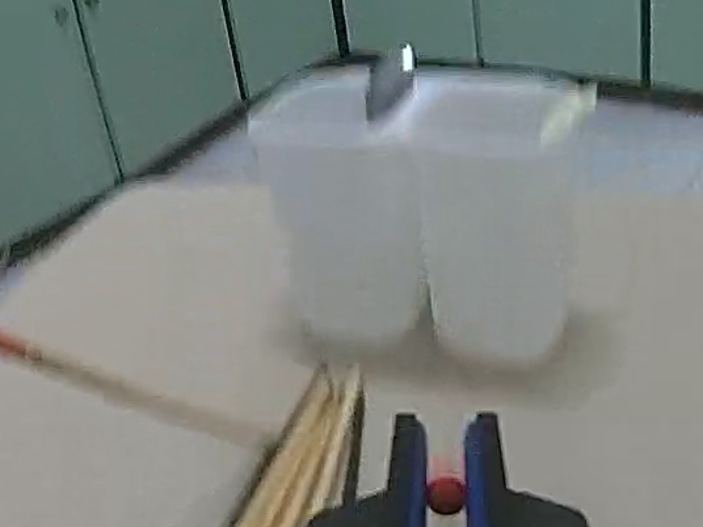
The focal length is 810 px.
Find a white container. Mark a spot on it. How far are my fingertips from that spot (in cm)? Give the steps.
Where the fingertips would meet: pixel (450, 467), depth: about 12.9 cm
White container: pixel (341, 182), depth: about 36.7 cm
Ahead = object depth - fingertip depth = 36.7 - 12.9 = 23.8 cm
Right of the fingertips: about -4.8 cm
Down from the fingertips: about -6.5 cm
Straight-line distance = sqrt(ahead^2 + right^2 + down^2) = sqrt(23.8^2 + (-4.8)^2 + (-6.5)^2) = 25.1 cm
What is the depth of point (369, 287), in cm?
40.4
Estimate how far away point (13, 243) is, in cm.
153.5
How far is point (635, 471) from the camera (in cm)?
32.9
